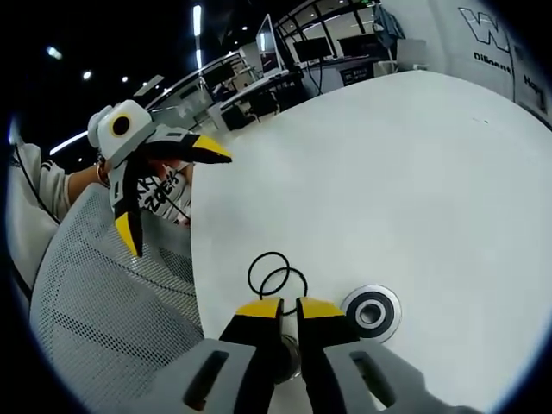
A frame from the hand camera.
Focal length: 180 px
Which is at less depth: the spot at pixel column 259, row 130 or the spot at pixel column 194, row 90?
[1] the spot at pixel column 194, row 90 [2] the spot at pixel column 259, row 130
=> [2]
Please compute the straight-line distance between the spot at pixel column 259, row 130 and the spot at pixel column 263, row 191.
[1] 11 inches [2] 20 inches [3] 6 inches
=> [1]
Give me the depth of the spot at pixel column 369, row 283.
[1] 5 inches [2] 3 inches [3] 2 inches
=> [1]
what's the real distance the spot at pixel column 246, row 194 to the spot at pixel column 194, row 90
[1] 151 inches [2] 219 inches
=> [2]
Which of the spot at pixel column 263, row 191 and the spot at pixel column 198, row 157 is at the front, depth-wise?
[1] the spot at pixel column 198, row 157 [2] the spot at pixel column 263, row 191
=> [1]
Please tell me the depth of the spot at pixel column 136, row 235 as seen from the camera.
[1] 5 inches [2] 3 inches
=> [1]
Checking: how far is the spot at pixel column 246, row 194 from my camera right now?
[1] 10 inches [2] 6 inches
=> [1]
